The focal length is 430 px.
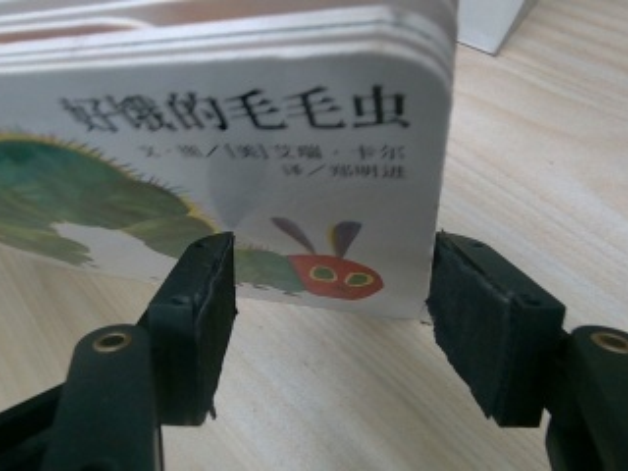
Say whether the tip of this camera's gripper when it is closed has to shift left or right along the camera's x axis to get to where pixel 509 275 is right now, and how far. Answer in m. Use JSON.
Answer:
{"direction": "right", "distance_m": 0.031}

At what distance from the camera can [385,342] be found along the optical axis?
0.158 meters

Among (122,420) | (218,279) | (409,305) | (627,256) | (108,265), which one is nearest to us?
(122,420)

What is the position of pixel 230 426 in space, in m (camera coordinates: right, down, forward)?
(-0.032, 0.073, 0.160)

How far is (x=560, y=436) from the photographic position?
0.068 meters

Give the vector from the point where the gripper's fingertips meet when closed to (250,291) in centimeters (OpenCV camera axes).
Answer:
(-2.9, 1.5, 5.2)

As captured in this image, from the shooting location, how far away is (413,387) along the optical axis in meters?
0.151

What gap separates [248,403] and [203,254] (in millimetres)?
95

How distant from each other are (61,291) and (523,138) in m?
0.215

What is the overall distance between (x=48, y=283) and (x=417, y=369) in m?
0.174

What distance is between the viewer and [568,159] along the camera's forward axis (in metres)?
0.166

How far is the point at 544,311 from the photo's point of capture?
0.069 metres

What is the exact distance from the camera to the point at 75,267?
195 mm

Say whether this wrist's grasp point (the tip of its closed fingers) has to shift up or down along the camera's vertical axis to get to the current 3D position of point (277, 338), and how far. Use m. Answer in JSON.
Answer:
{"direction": "down", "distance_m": 0.034}

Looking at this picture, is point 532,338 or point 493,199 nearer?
point 532,338

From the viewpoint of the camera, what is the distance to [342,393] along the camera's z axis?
0.156 meters

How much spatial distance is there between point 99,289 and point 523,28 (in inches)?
8.77

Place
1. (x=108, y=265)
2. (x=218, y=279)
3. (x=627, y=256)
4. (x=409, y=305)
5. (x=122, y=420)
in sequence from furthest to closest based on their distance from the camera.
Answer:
(x=108, y=265) > (x=627, y=256) > (x=409, y=305) > (x=218, y=279) > (x=122, y=420)

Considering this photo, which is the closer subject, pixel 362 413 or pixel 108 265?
pixel 362 413

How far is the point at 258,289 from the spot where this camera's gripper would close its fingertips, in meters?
0.056

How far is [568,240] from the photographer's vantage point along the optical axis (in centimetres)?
15.6

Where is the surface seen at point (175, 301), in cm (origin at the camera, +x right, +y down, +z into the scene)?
(-2.3, 1.1, 7.0)

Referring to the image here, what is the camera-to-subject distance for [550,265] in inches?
6.09

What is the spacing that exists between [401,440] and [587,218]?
103 mm

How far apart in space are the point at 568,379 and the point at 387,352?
0.305 ft

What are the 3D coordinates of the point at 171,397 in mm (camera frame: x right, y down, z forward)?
(-24, 28, 72)
